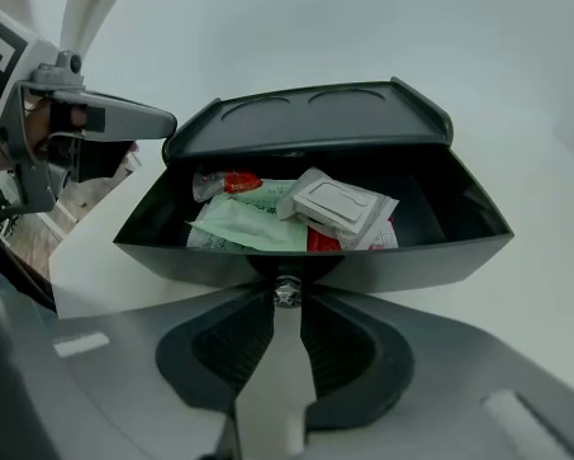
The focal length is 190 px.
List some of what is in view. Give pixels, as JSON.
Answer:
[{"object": "thin silvery packet", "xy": [335, 204]}, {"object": "green packet", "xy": [246, 224]}]

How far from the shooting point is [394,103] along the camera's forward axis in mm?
142

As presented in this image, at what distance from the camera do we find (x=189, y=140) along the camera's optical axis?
0.164 metres

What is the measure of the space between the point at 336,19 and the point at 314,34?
0.057 metres

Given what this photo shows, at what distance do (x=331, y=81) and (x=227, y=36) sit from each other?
30.9 centimetres

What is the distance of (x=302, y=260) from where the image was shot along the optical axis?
104 millimetres

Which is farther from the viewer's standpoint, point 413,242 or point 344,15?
point 344,15

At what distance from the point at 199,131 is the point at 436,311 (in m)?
0.264

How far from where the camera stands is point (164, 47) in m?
0.387

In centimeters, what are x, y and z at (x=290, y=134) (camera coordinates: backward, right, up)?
(-13.4, 0.3, 7.3)

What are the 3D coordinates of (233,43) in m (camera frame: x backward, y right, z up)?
(-0.337, -0.145, 0.470)

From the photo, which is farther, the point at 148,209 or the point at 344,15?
the point at 344,15

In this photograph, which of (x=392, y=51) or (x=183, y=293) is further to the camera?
(x=392, y=51)

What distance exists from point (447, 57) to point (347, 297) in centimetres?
43.0

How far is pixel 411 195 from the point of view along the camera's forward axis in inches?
6.45

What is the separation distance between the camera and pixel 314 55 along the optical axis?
0.984 ft

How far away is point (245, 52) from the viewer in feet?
1.149

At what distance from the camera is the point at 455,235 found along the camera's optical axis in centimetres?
12.3
